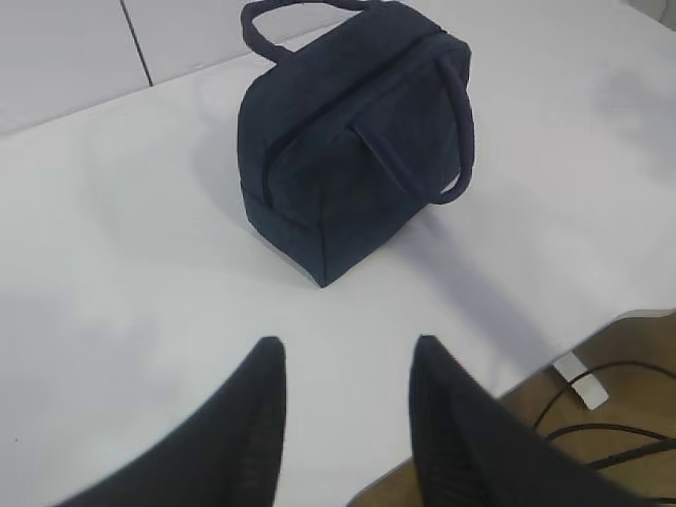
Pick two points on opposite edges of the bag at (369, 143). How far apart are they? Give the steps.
Physical span: about 19.7 cm
Edge pixels: (237, 143), (473, 143)
Apparent span = 473 - 237 = 236 px
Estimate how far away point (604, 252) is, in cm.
53.8
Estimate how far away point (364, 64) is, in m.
0.424
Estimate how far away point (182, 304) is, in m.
0.495
